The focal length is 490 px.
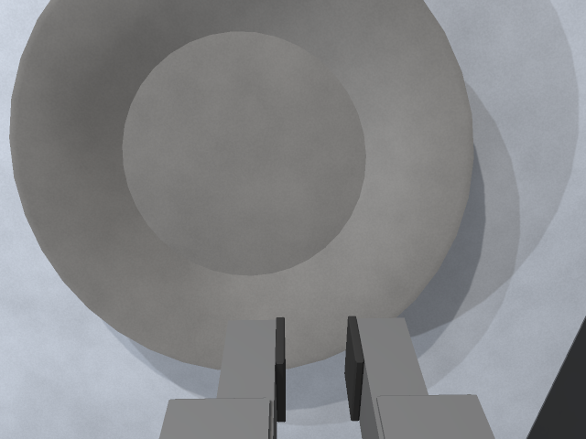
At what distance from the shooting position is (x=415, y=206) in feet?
0.681

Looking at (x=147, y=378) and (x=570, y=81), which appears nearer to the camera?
(x=570, y=81)

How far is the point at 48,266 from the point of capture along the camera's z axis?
23.9cm

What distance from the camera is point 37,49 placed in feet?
0.633

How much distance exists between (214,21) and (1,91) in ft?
0.332

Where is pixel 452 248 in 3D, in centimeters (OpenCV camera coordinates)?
(7.3, 1.3, 22.6)

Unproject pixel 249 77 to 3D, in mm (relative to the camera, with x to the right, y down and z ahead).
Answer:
(-18, -59, 206)

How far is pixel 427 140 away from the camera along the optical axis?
7.84 inches

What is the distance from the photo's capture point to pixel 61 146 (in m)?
0.209

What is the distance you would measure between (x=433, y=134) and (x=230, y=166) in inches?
3.41

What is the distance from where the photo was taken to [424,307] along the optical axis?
0.768ft

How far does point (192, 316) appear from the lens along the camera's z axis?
22.7 cm

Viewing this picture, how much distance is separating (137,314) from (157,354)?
0.035 m

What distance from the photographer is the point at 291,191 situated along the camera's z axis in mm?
218

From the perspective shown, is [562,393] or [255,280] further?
[562,393]

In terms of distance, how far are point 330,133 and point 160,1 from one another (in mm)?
85

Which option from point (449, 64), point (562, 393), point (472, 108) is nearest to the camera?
point (449, 64)

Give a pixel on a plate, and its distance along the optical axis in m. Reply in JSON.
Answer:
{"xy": [241, 164], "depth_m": 0.216}
